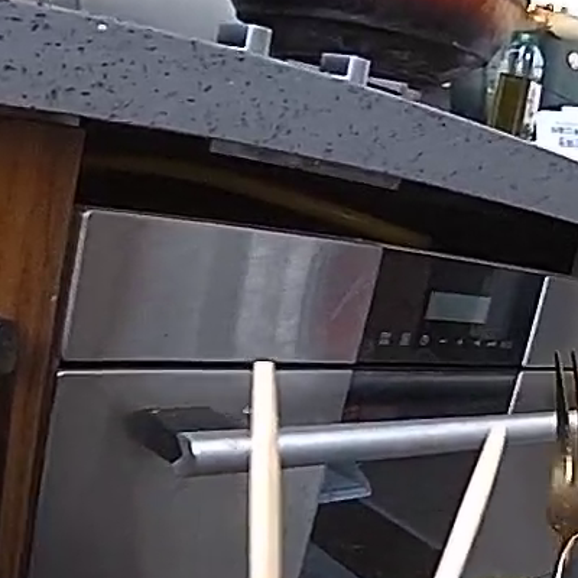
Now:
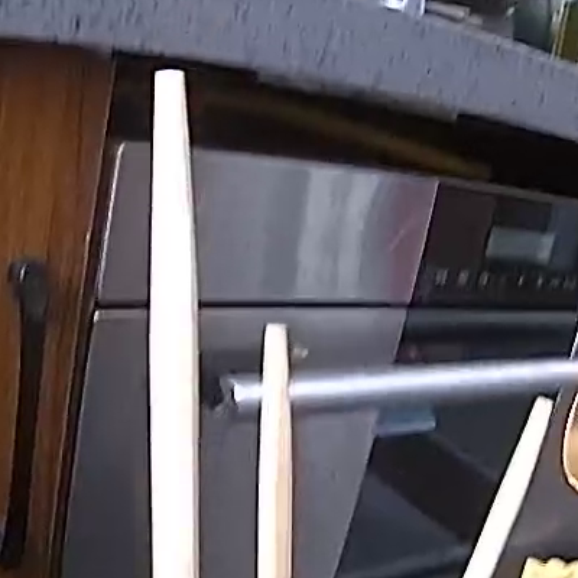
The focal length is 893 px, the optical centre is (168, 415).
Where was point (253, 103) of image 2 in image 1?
[209, 172]
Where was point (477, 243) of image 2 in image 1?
[418, 306]
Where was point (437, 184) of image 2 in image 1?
[380, 250]
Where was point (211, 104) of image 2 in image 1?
[168, 174]
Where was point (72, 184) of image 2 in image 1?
[42, 246]
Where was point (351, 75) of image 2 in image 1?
[304, 146]
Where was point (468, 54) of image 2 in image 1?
[411, 124]
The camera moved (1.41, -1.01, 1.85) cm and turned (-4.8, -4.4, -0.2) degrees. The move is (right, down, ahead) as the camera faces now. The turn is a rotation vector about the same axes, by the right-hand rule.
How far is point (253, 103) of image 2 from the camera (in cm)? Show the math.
Match in image 1: (209, 172)
Lens distortion: too large to triangulate
Estimated depth: about 42.9 cm
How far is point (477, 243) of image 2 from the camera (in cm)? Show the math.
Match in image 1: (418, 306)
Lens distortion: too large to triangulate
Estimated depth: about 50.9 cm
